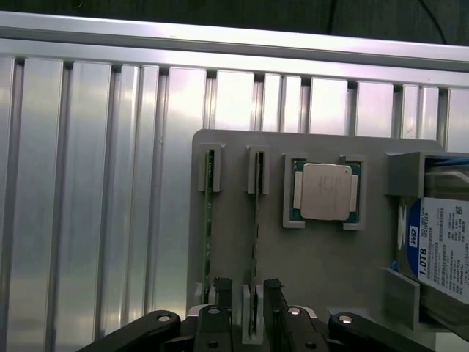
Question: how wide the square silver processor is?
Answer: 0.038 m.

